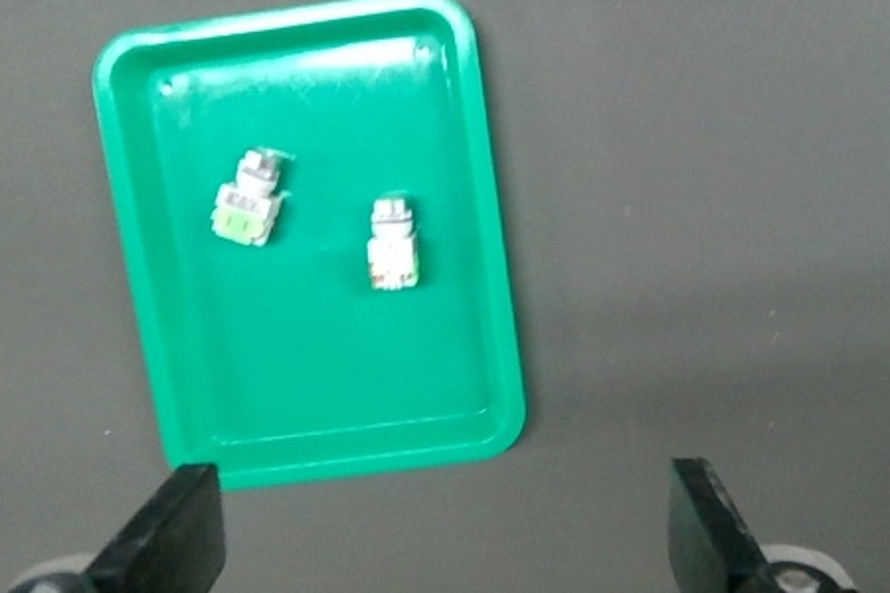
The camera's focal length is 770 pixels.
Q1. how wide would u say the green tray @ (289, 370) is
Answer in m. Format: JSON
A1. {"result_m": 0.26}

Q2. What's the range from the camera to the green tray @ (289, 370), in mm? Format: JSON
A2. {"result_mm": 579}

